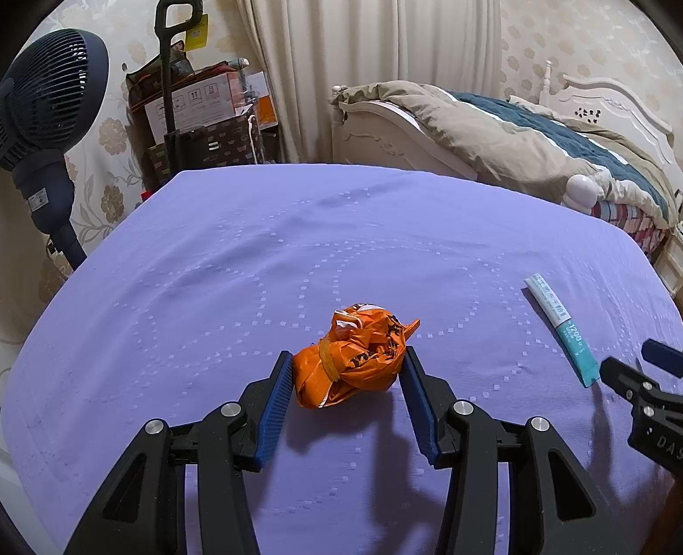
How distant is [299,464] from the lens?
10.1 cm

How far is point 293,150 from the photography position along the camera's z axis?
1685 millimetres

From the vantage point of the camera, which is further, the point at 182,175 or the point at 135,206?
the point at 135,206

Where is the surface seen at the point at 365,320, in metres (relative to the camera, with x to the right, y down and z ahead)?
(0.010, 0.017, 0.109)

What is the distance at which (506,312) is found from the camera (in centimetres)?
16.0

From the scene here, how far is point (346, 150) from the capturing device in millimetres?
1489

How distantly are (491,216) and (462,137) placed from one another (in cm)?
33.4

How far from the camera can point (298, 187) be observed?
0.299 m

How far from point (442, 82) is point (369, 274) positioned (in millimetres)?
2216

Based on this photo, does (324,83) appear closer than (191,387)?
No

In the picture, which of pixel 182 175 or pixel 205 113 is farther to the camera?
pixel 205 113

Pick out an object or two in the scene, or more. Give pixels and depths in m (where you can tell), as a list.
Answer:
- bed (518, 134): 0.449 m
- tube (558, 322): 0.141 m
- dark fan (47, 113)
- crumpled orange wrapper (351, 363): 0.099 m
- purple tablecloth (298, 236): 0.226 m

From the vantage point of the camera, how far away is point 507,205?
269 mm

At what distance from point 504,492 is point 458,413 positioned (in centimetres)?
7.5

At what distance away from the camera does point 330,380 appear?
9.9 cm

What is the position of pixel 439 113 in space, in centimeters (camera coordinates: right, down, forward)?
(24.9, -42.7, 57.1)

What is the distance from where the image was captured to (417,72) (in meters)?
1.492

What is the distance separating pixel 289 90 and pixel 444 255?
174.2 centimetres
